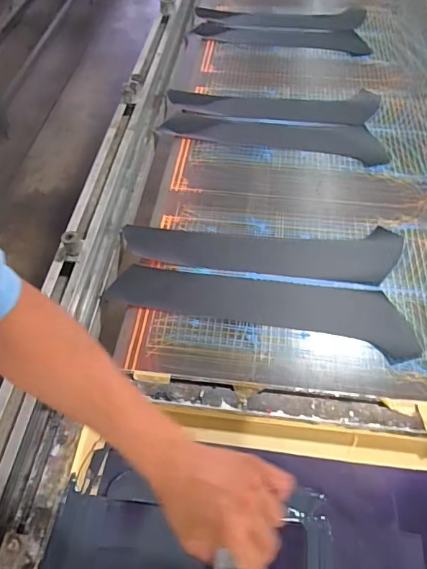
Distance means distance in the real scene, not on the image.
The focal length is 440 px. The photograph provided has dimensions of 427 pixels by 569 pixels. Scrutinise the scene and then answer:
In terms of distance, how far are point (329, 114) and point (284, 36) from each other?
1.106 ft

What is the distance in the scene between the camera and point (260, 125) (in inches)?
36.37

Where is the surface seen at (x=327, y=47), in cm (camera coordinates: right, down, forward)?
(29.0, -60.2, 113.0)

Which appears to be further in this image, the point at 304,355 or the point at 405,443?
the point at 304,355

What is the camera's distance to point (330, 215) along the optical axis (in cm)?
76.3

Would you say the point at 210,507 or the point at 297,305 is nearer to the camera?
the point at 210,507

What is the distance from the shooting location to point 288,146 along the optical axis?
87.4cm

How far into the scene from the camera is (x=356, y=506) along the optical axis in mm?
496

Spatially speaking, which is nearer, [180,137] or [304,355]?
[304,355]

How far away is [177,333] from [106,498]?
0.739 ft

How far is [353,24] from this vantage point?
3.645 feet

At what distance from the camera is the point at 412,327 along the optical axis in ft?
2.041

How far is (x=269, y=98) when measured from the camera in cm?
97.1

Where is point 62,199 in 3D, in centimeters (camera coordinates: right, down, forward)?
(-68.3, -38.5, 200.7)

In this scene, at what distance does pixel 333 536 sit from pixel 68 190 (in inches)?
73.01

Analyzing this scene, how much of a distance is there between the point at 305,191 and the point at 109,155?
381 mm

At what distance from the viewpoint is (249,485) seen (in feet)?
1.240

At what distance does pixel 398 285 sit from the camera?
663 mm

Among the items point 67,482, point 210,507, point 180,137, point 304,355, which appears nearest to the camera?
point 210,507

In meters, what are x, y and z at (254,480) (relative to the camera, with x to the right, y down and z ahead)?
(0.036, 0.169, 0.383)

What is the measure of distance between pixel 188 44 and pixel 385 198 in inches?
26.50

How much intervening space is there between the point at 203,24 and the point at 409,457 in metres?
1.133

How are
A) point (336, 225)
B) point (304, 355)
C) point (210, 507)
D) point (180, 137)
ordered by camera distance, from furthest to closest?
1. point (180, 137)
2. point (336, 225)
3. point (304, 355)
4. point (210, 507)
